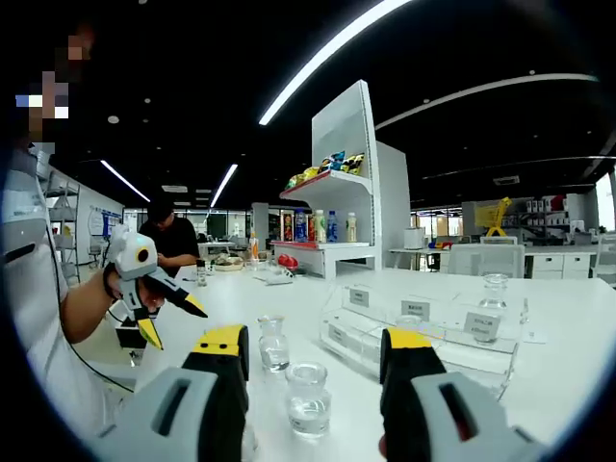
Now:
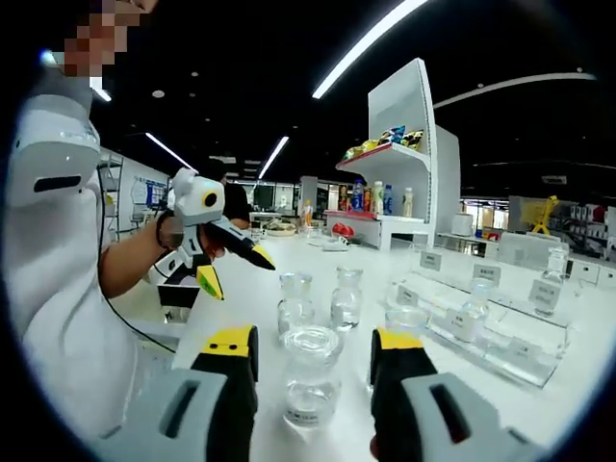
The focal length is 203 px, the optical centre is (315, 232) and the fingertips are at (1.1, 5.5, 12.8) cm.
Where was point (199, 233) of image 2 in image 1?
[138, 286]
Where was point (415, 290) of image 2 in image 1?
[343, 328]
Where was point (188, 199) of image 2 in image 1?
[123, 255]
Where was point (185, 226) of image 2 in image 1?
[124, 281]
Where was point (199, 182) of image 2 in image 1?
[132, 238]
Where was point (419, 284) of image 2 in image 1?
[349, 321]
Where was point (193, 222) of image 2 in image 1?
[131, 277]
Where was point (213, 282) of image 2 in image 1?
[152, 334]
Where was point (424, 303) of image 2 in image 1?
[354, 340]
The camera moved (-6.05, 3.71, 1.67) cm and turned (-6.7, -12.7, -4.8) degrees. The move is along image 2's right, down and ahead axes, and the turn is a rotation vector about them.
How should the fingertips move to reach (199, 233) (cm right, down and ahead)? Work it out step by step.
In image 1: (138, 286)
Lens distortion: too large to triangulate
Estimated depth ≈ 28.2 cm
Right of the camera ≈ -18.2 cm
Down from the camera ≈ 0.2 cm
Offset = (right, down, depth) − fingertips = (-18.2, 0.2, 28.2) − (1.1, 5.5, 12.8) = (-19.3, -5.3, 15.4) cm
Between the fingers? no
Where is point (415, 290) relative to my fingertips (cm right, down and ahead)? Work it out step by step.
In image 1: (343, 328)
Lens distortion: too large to triangulate
Estimated depth ≈ 30.9 cm
Right of the camera ≈ 17.1 cm
Down from the camera ≈ 10.0 cm
Offset = (right, down, depth) − fingertips = (17.1, 10.0, 30.9) − (1.1, 5.5, 12.8) = (16.0, 4.5, 18.1) cm
Between the fingers? no
